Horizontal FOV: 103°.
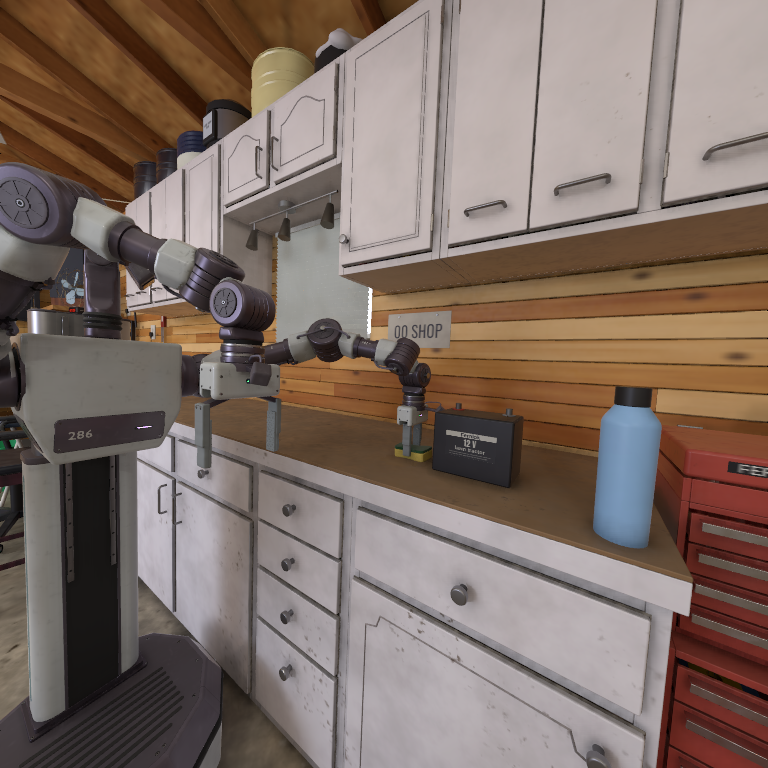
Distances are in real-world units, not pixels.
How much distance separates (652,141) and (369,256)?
0.739 meters

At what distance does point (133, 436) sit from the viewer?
68.2cm

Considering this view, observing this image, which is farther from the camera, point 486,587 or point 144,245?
point 486,587

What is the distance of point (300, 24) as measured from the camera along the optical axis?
1.456 m

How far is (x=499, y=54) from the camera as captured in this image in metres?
0.788

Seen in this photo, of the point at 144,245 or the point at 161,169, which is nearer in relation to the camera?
the point at 144,245

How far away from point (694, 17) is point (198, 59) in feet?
7.431

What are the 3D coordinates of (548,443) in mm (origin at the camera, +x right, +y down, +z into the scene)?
(568, 205, 1045)

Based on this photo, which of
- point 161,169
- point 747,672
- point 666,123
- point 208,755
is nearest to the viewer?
point 747,672

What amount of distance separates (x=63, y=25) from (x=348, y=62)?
1931 mm

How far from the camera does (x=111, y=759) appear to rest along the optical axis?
68.2cm

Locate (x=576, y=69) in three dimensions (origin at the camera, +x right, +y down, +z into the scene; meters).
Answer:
(0.444, -0.725, 0.698)

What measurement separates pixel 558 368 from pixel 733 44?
28.98 inches

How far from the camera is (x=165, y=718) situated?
76.3 centimetres

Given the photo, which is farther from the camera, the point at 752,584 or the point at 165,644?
the point at 165,644

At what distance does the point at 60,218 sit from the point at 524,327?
1.139m

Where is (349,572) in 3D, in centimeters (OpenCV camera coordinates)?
(-8.8, 47.9, 76.9)

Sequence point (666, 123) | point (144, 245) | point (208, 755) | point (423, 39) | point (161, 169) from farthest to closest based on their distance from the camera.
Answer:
1. point (161, 169)
2. point (423, 39)
3. point (208, 755)
4. point (666, 123)
5. point (144, 245)

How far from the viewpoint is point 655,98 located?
638 millimetres

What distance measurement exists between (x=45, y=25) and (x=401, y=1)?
201.3 cm

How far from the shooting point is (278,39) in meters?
1.531

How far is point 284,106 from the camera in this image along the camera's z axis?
125.2 cm

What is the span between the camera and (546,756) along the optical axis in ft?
1.681
